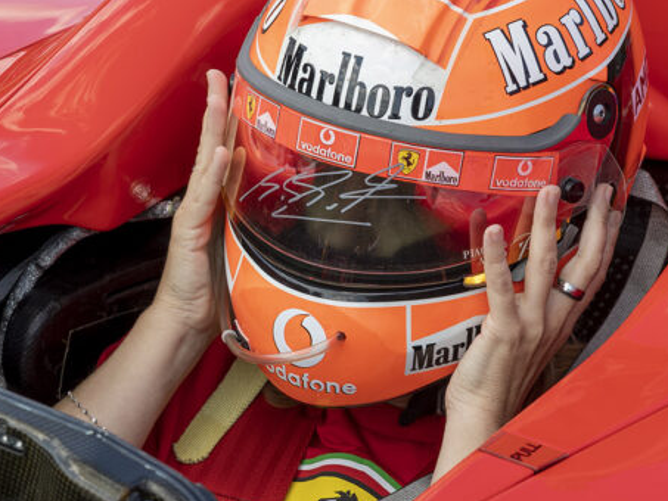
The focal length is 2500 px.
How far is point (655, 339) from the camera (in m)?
1.41
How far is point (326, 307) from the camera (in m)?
1.46
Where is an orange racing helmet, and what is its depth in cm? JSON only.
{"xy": [418, 133], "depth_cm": 142.4}
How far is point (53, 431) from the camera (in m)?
1.28
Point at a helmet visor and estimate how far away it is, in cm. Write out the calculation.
Location: (390, 201)
Edge pixels: (226, 193), (621, 204)
Size in pixels = √((621 − 226)² + (204 − 193)²) = 395 px
Real size ≈ 23.0 cm
Distance from the camera = focal length × real size / size in pixels = 2500 × 23.0 / 395 = 145.6 cm
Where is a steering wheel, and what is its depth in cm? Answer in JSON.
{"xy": [37, 479], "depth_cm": 127.7}
